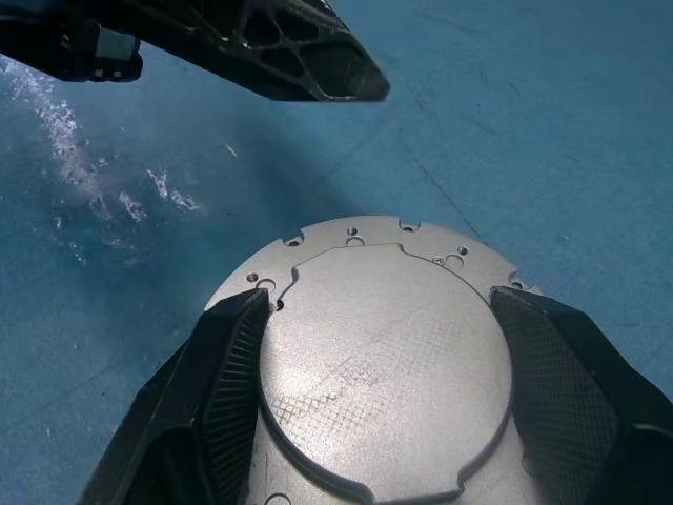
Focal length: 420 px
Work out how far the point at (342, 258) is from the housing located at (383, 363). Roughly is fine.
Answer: 3 cm
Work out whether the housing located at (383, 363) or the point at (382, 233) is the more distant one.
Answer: The point at (382, 233)
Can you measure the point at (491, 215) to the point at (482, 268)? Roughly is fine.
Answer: 8 cm
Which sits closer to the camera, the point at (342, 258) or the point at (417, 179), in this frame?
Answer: The point at (342, 258)
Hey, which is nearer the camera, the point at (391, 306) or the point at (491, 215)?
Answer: The point at (391, 306)
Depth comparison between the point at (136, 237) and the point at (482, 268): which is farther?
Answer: The point at (136, 237)
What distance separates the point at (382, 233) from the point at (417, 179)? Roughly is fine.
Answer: 9 cm
